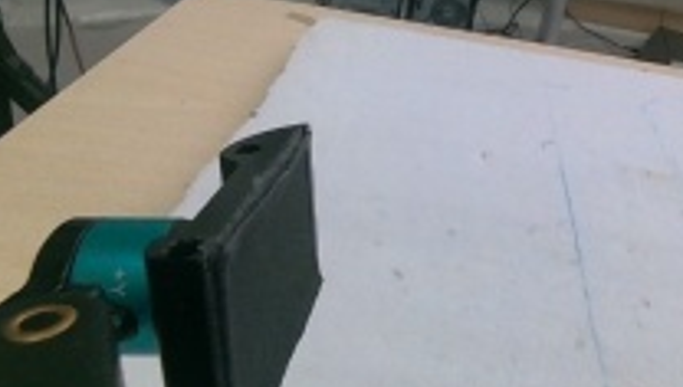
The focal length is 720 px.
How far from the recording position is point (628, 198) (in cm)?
29.8

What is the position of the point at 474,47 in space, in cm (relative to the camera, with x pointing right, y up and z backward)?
(8.3, 9.1, -43.5)

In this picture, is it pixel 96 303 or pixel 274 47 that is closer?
pixel 96 303

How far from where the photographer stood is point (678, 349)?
0.221 meters

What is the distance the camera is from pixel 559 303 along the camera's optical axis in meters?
0.239

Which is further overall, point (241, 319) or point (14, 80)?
point (14, 80)

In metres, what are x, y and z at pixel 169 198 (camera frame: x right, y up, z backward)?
(-0.065, -0.001, -0.292)

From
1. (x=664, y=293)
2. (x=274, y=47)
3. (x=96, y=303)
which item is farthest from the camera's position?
(x=274, y=47)

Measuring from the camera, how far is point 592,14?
2.641 meters

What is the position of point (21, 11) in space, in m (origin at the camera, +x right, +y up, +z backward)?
(-0.902, 0.527, -2.172)

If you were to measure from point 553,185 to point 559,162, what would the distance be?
0.022 metres

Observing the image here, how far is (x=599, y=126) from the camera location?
1.170 ft

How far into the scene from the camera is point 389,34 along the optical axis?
44.7 cm

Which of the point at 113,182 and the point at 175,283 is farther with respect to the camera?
the point at 113,182

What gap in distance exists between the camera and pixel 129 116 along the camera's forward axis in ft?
1.132

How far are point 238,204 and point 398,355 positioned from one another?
145mm

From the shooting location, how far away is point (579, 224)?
0.280 metres

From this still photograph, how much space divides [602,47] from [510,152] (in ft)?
7.439

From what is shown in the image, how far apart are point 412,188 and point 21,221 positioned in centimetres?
14.3

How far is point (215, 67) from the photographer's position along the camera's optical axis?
1.312ft

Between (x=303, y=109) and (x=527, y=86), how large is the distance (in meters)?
0.132

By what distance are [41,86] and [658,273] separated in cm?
128.5

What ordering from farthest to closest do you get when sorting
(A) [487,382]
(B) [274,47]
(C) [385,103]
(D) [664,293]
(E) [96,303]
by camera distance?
(B) [274,47], (C) [385,103], (D) [664,293], (A) [487,382], (E) [96,303]
